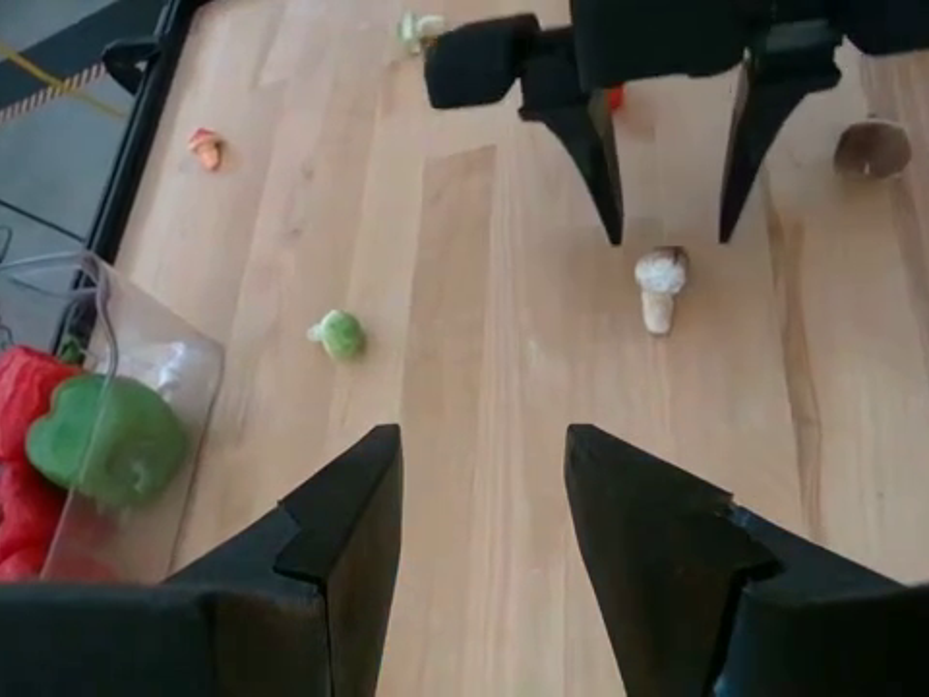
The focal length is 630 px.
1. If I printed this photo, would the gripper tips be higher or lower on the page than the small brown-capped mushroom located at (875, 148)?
In the photo, the gripper tips appear lower than the small brown-capped mushroom located at (875, 148).
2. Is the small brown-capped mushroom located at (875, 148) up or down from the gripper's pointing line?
It's up.
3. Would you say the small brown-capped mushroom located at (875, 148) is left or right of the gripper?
Right.
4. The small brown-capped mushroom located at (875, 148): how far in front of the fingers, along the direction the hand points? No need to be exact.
18 cm in the pointing direction.
